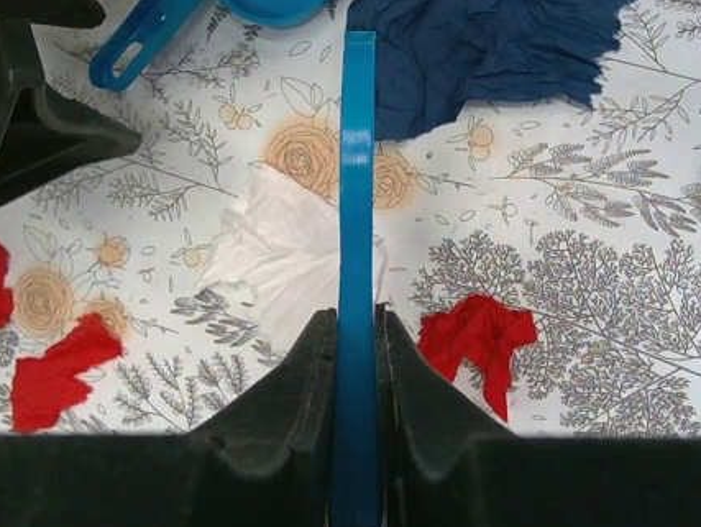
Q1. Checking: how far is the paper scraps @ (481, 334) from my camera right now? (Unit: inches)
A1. approx. 11.6 inches

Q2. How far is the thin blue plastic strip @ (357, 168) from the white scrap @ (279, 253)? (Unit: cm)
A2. approx. 18.4 centimeters

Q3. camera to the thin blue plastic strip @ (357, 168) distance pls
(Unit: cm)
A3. approx. 14.2 centimeters

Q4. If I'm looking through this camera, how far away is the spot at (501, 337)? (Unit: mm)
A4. approx. 291 millimeters

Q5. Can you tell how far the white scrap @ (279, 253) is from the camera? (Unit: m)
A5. approx. 0.322 meters

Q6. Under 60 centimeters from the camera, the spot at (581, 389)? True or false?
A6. true

